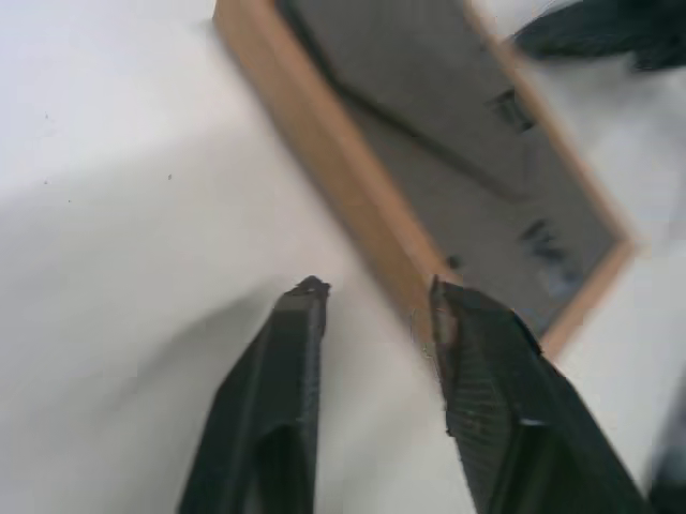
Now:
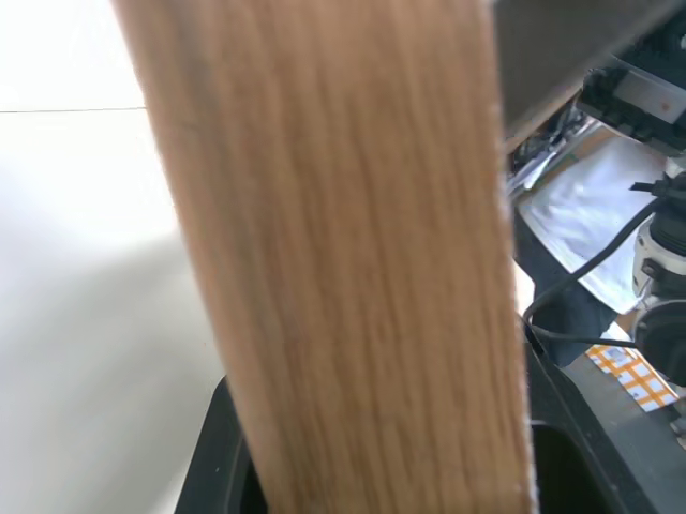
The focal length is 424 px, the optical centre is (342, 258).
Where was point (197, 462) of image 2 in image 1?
on the gripper
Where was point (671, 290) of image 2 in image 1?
out of view
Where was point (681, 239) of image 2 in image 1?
out of view
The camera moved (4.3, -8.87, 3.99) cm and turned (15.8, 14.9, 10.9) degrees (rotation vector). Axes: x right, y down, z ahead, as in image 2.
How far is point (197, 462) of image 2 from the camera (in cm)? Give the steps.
Match in image 1: it moves with the camera, so can't triangulate
Estimated depth ≈ 6.6 cm
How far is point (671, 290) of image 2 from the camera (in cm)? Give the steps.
Match in image 1: out of view, so can't triangulate
Estimated depth ≈ 28.4 cm
